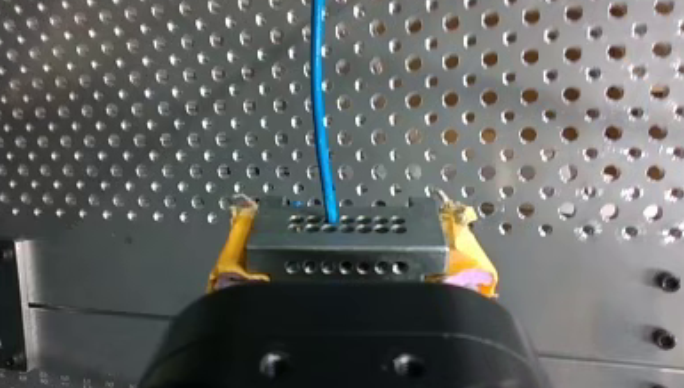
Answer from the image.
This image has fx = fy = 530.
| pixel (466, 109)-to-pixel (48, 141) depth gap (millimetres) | 95 |
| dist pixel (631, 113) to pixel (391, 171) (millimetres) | 132 |
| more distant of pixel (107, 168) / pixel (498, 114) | pixel (107, 168) |
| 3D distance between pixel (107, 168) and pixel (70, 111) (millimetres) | 50 |
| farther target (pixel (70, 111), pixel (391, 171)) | pixel (70, 111) |
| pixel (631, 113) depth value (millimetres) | 282 |
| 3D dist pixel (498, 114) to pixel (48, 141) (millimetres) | 319 |
